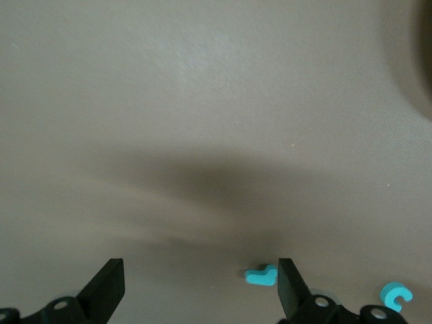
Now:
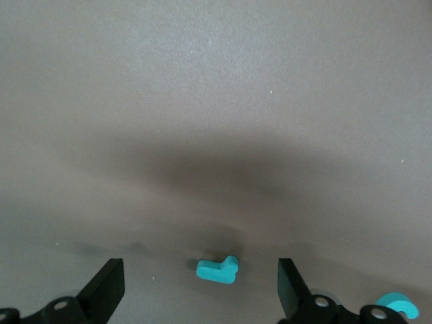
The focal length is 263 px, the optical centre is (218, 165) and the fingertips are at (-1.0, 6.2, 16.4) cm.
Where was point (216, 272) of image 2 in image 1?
[261, 277]
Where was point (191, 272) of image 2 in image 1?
[240, 279]
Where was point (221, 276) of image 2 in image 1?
[264, 280]
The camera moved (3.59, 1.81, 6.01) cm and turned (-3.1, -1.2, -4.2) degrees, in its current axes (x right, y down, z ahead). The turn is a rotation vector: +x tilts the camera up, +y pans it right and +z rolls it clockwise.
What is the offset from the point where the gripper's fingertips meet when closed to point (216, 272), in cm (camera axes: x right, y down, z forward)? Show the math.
In image 1: (261, 277)
Lens distortion: small
Without the rotation = (261, 277) rotated by (3.1, 1.2, 4.2) degrees = (258, 264)
Shift in x = 258 - 216 = 42 px
Pixels from centre = 258 - 218 = 40 px
Depth = (focal length * move right - pixels from centre * move ahead) / shift = (263 * 3.59 - 40 * 6.01) / 42 = (944.17 - 240.4) / 42 = 703.77 / 42 = 16.8 cm
Right of the camera = (x - centre x) * depth / focal length = (216 - 218) * 16.8 / 263 = -0.1 cm
Down from the camera = (y - centre y) * depth / focal length = (272 - 165) * 16.8 / 263 = 6.8 cm
From the fingertips = (right, down, depth) - fingertips = (-0.1, 6.8, 16.8) - (-1.0, 6.2, 16.4) = (0.9, 0.6, 0.4) cm
Would the fingertips close on that exact spot? yes
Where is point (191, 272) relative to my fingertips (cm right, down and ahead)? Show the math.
In image 1: (240, 279)
Lens distortion: small
Without the rotation = (240, 279) rotated by (3.1, 1.2, 4.2) degrees = (237, 264)
Shift in x = 237 - 191 = 46 px
Pixels from centre = 237 - 218 = 19 px
Depth = (focal length * move right - pixels from centre * move ahead) / shift = (263 * 3.59 - 19 * 6.01) / 46 = (944.17 - 114.19) / 46 = 829.98 / 46 = 18.0 cm
Right of the camera = (x - centre x) * depth / focal length = (191 - 218) * 18.0 / 263 = -1.8 cm
Down from the camera = (y - centre y) * depth / focal length = (272 - 165) * 18.0 / 263 = 7.3 cm
From the fingertips = (right, down, depth) - fingertips = (-1.8, 7.3, 18.0) - (-1.0, 6.2, 16.4) = (-0.8, 1.1, 1.6) cm
Would the fingertips close on that exact spot? maybe
